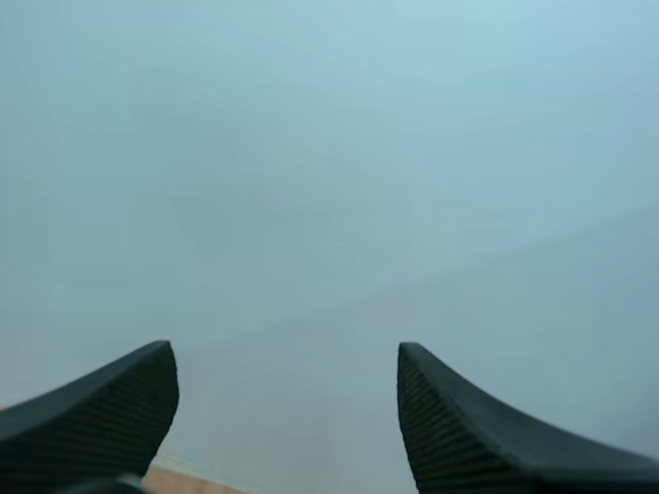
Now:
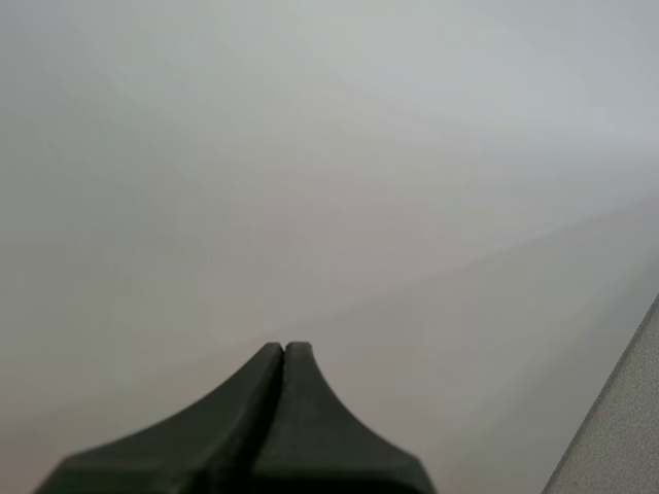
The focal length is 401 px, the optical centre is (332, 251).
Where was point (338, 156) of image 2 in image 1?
[475, 72]
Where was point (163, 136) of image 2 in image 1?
[259, 59]
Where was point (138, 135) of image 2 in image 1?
[232, 60]
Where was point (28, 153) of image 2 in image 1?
[120, 91]
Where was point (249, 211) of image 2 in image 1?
[360, 148]
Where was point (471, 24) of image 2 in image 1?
out of view
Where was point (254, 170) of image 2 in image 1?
[367, 96]
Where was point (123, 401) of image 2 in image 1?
[225, 356]
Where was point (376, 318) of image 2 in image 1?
[509, 279]
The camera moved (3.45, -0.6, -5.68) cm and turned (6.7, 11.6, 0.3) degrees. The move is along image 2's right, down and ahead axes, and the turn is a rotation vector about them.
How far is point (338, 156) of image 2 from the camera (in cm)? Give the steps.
In image 1: (475, 72)
Lens distortion: small
Corrected for the turn = (475, 72) rotated by (-6.7, -11.6, -0.3) degrees = (384, 132)
Disparity in x = 384 - 338 = 46 px
Pixels from centre = 384 - 332 = 52 px
Depth = (focal length · move right - pixels from centre · move ahead) / disparity = (401 · 3.45 - 52 · (-5.68)) / 46 = (1383.45 - (-295.36)) / 46 = 1678.81 / 46 = 36.5 cm
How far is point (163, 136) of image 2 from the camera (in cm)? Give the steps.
In image 1: (259, 59)
Lens distortion: small
Corrected for the turn = (259, 59) rotated by (-6.7, -11.6, -0.3) degrees = (176, 105)
Disparity in y = 105 - 136 = -31 px
Pixels from centre = 105 - 251 = -146 px
Depth = (focal length · move down - pixels from centre · move ahead) / disparity = (401 · (-0.6) - (-146) · (-5.68)) / (-31) = (-240.6 - 829.28) / (-31) = -1069.88 / (-31) = 34.5 cm
